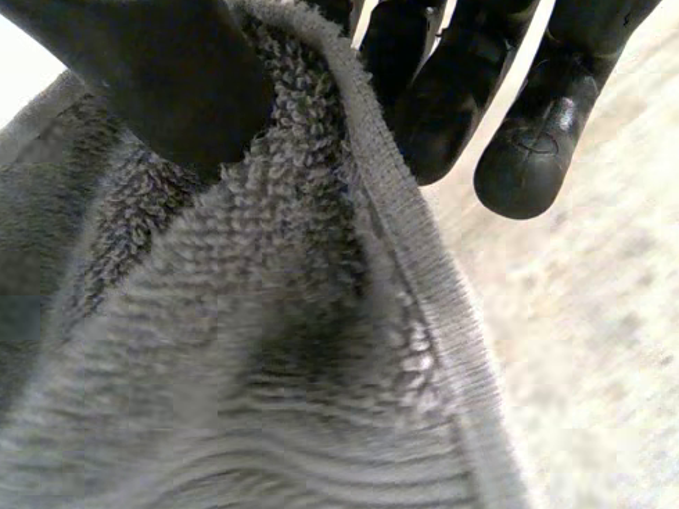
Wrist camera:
Q: I'd like the distance from the camera to pixel (528, 384). I need it in m. No need to be exact.
A: 0.57 m
Q: Camera-to-pixel (593, 508) range, in m? No need to be exact.
A: 0.53 m
Q: What's the depth to pixel (609, 251), in m? No need to be exact.
A: 0.57 m
Q: How far is pixel (521, 362) from pixel (528, 384), in m? No need to be exact.
A: 0.02 m
Q: How far is pixel (649, 237) away from pixel (520, 312), in m? No need to be exact.
A: 0.15 m
Q: What's the distance from my viewpoint to pixel (606, 341), in m? No need to be exact.
A: 0.55 m
Q: Judge whether pixel (649, 237) lies more than 0.4 m away from the camera. (yes/no)
A: yes
Q: Now find how far pixel (593, 508) is from pixel (606, 341). I need it in m. No need to be exact.
A: 0.16 m
